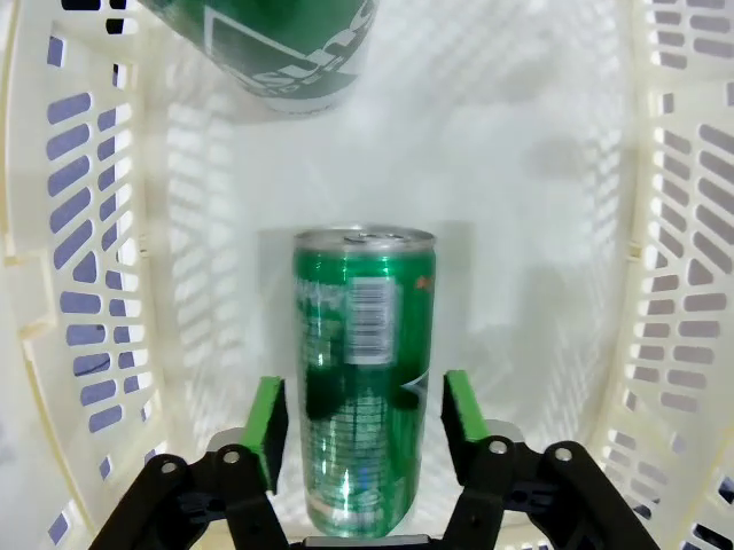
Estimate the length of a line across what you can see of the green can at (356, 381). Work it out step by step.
Physical size ≈ 4.4 cm
Opposite edges: (299, 381), (427, 381)
Size in pixels = 427 - 299 = 128 px
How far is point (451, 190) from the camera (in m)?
0.172
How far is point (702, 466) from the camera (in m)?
0.117
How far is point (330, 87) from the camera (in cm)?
12.3
